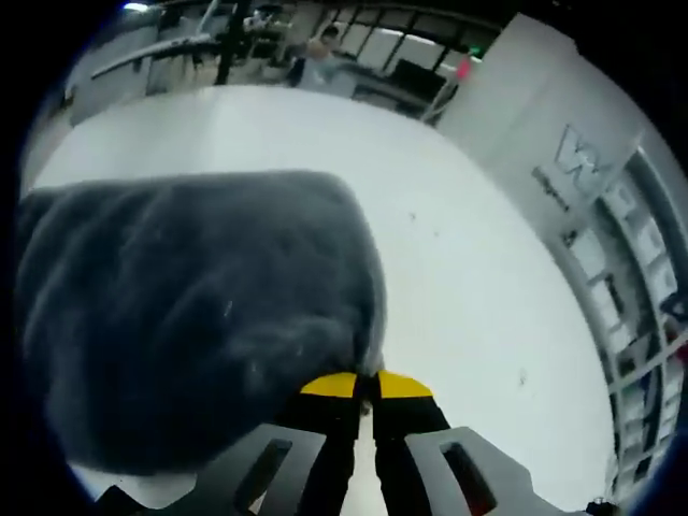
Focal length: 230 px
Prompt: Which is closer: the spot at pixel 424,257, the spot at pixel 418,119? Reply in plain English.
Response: the spot at pixel 424,257

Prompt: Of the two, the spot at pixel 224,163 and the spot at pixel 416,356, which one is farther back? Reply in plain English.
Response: The more distant is the spot at pixel 224,163.

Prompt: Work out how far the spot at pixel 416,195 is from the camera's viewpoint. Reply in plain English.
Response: About 29.9 centimeters from the camera.

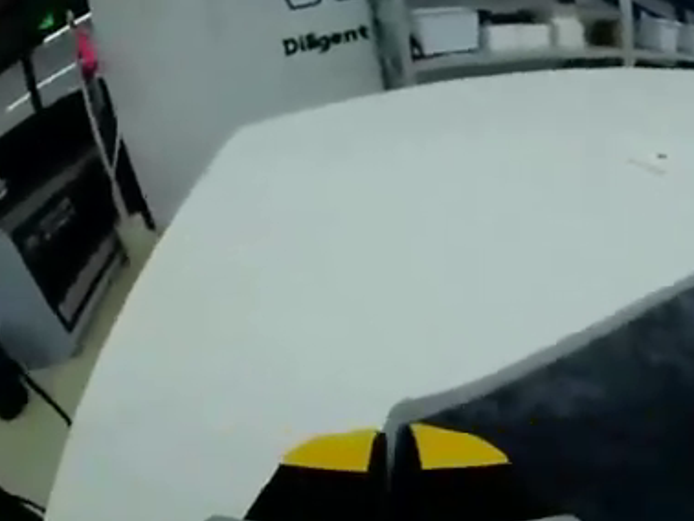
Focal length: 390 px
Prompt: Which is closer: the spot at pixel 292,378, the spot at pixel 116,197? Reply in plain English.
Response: the spot at pixel 292,378

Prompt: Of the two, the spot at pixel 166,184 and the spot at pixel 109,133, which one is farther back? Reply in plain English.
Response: The more distant is the spot at pixel 166,184.

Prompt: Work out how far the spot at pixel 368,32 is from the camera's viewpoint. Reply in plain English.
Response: About 211.4 centimeters from the camera.

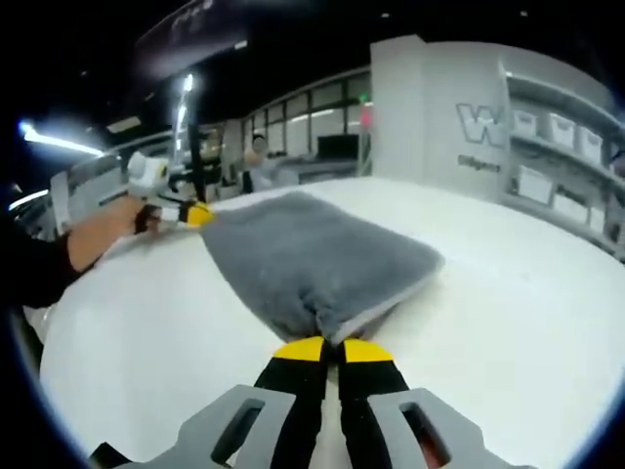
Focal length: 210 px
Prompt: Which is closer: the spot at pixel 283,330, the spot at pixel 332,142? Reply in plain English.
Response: the spot at pixel 283,330

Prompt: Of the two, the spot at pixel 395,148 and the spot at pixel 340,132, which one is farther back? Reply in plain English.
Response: The more distant is the spot at pixel 340,132.

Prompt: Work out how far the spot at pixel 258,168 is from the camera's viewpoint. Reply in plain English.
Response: About 241.3 centimeters from the camera.

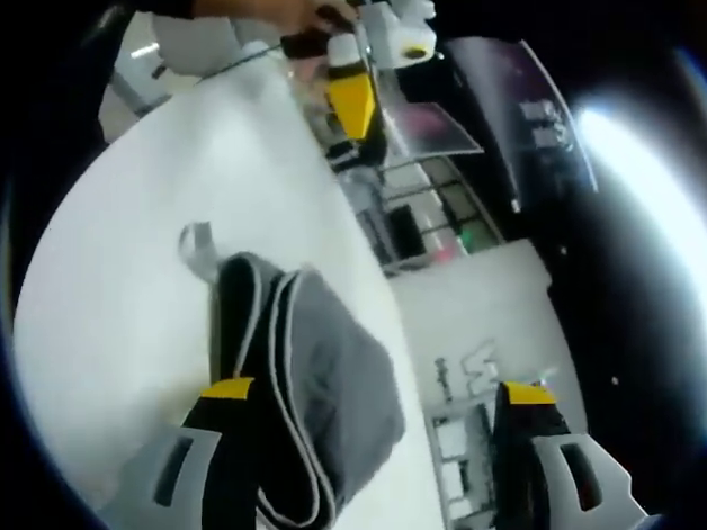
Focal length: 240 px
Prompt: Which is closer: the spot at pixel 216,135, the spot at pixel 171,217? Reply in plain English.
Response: the spot at pixel 171,217

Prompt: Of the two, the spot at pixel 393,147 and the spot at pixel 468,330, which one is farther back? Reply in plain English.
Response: The more distant is the spot at pixel 468,330.

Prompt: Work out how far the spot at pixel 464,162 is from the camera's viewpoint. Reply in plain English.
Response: About 420.7 centimeters from the camera.

